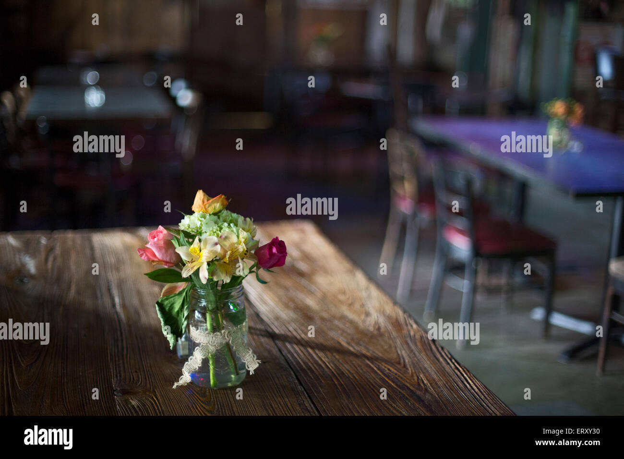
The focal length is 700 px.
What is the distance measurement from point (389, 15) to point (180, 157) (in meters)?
4.41

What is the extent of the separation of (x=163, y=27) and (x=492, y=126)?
4310 mm

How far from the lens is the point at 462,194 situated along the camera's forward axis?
3.08 meters

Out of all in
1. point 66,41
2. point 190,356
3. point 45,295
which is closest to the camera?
point 190,356

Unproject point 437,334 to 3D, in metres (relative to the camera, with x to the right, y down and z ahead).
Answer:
(0.58, 0.49, 3.24)

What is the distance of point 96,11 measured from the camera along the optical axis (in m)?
6.96

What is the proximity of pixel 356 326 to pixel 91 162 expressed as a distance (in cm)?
329

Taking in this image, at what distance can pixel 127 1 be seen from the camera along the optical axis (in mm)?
7004

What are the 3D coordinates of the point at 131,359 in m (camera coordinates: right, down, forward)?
(-0.38, 0.27, 1.47)

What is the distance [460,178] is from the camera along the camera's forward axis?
2973 millimetres

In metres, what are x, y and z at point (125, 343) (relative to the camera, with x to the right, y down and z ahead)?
(-0.41, 0.25, 1.54)

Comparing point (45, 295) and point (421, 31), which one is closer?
point (45, 295)

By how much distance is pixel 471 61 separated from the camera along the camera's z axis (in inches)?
287

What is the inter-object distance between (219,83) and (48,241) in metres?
5.46

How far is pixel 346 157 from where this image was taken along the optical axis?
23.4 ft

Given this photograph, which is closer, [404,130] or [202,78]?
[404,130]

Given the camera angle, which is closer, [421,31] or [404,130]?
[404,130]

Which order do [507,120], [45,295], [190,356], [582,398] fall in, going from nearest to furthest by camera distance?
[190,356]
[45,295]
[582,398]
[507,120]

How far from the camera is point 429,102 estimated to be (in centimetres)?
636

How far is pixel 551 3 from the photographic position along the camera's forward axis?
5.81 m

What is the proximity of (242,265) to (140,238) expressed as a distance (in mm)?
1102

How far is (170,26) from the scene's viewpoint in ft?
23.7

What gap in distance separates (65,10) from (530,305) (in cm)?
551
